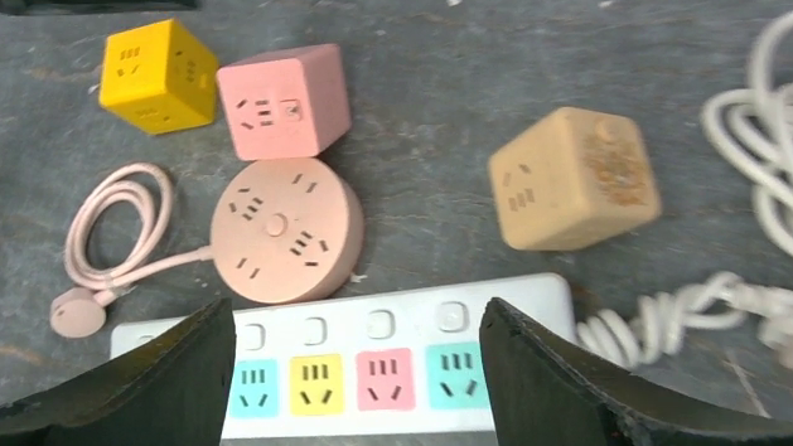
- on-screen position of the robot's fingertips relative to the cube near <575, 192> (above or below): Below
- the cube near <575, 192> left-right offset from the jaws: Right 3.9 in
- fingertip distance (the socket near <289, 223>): 8.2 in
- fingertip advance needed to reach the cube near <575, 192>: 3.7 in
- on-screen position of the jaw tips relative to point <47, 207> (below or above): Below
